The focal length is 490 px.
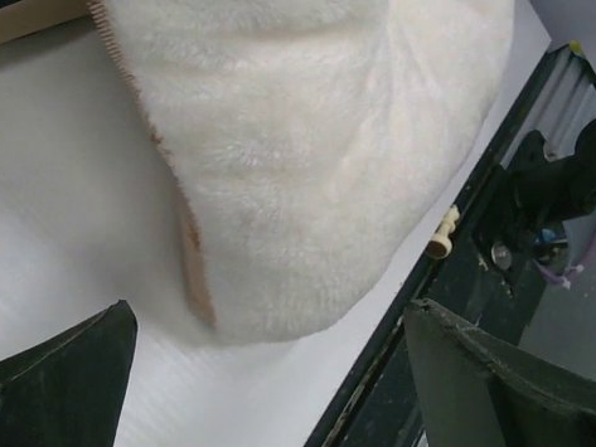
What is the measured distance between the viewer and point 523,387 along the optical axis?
0.077 metres

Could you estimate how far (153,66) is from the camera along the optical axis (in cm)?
17.5

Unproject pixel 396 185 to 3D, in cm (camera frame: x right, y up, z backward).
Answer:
(5.0, 1.9, -25.5)

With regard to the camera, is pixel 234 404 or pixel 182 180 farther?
pixel 234 404

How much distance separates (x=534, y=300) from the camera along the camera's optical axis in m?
0.516

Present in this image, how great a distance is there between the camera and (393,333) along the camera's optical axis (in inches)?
15.64

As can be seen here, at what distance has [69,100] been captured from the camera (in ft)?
0.947

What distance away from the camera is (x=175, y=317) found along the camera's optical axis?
0.967 ft

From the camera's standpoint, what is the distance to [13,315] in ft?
0.808

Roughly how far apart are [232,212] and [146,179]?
0.117 metres

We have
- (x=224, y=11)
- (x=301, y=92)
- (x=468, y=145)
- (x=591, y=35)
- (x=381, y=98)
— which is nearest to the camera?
(x=224, y=11)

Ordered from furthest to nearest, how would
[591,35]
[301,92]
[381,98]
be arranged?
[591,35] > [381,98] > [301,92]

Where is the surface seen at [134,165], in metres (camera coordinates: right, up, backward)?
(-0.100, 0.035, -0.302)

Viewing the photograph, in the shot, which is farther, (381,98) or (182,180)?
(381,98)

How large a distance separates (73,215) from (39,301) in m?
0.051

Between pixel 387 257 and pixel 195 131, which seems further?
pixel 387 257

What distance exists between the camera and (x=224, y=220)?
0.212 meters

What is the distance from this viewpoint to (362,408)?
0.362 metres

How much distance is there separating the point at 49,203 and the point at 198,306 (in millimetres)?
103

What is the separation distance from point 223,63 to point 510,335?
16.32 inches

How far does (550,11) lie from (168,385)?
2.315 feet

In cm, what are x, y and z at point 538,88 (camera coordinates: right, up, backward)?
(30.4, 17.0, -63.2)

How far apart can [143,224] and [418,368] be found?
0.210 metres
